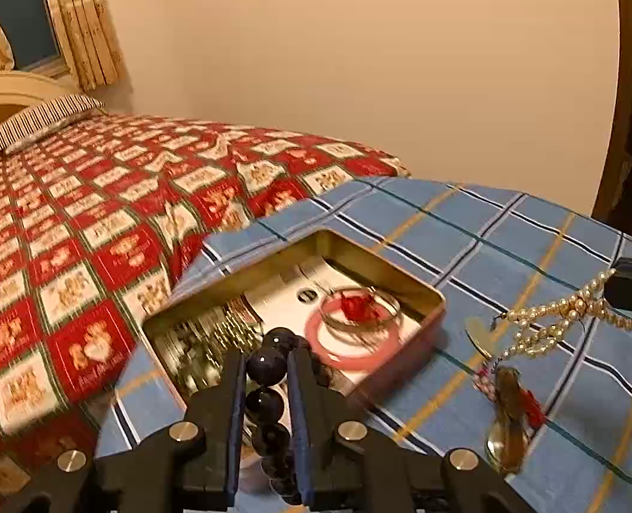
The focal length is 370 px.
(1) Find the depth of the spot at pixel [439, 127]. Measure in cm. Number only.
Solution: 134.5
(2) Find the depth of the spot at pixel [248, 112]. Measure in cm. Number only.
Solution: 200.3
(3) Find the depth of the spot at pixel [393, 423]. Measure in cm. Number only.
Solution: 23.6
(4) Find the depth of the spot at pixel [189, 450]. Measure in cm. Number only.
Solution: 6.8
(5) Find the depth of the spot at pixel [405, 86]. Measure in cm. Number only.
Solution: 133.4
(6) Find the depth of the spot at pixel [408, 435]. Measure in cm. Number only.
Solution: 22.8
